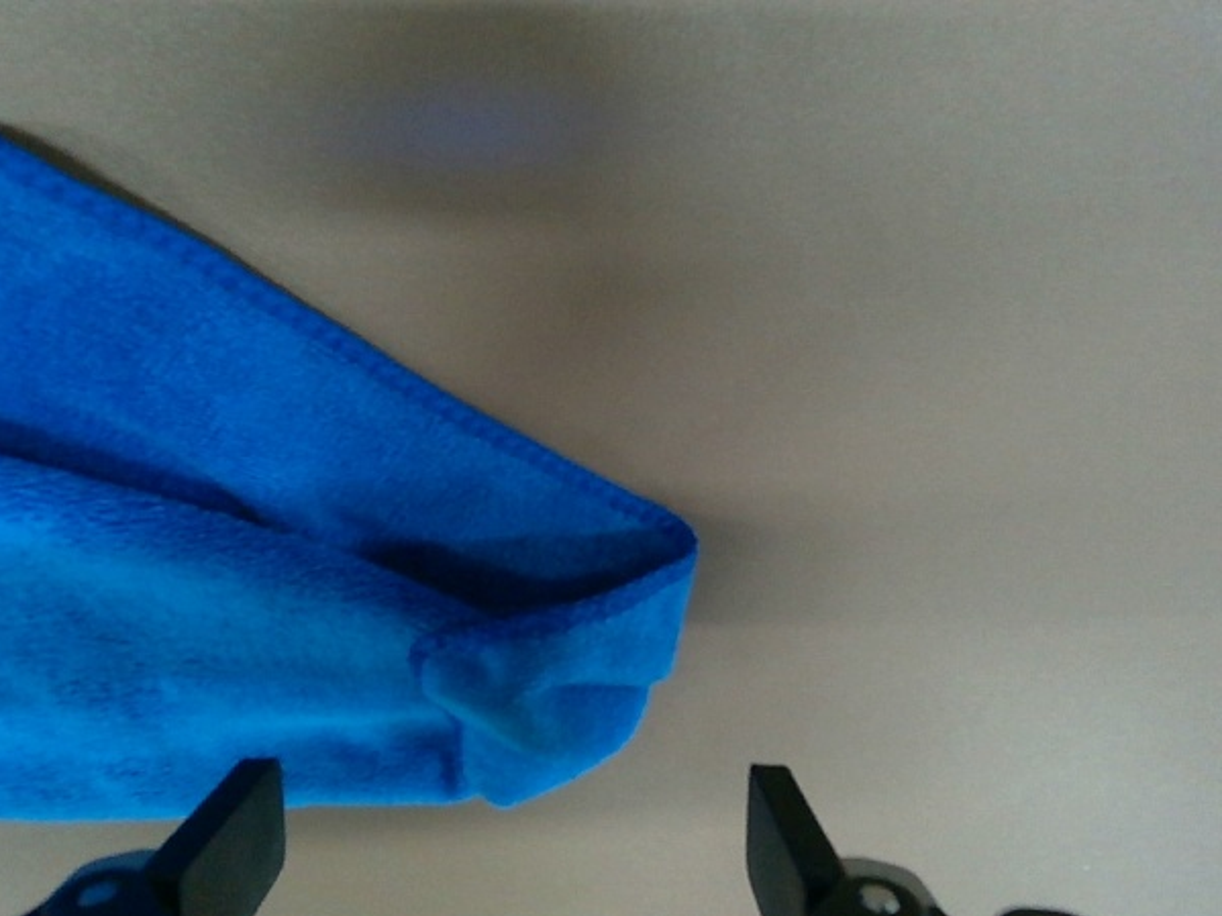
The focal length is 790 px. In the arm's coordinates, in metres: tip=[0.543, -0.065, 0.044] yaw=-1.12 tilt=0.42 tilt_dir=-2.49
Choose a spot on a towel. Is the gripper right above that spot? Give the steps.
Towel: pixel (527, 674)
Going straight down, the gripper lands at: (520, 755)
Error right in the picture ≈ 0.002 m
Error up in the picture ≈ 0.021 m
Picture right, in the arm's axes = (cos(yaw), sin(yaw)) = (cos(-1.12), sin(-1.12)) = (0.436, -0.900)
Picture up, in the arm's axes = (-sin(yaw), cos(yaw)) = (0.900, 0.436)
Move = error right · picture right + error up · picture up = 0.002 · (0.436, -0.900) + 0.021 · (0.900, 0.436) = (0.020, 0.007) m
Target = tip + move = (0.543, -0.065) + (0.020, 0.007) = (0.563, -0.058) m
Distance to move = √(0.020² + 0.007²) = 0.021 m
Lined up (within 0.02 m)? 0.021 ≥ 0.02, so no
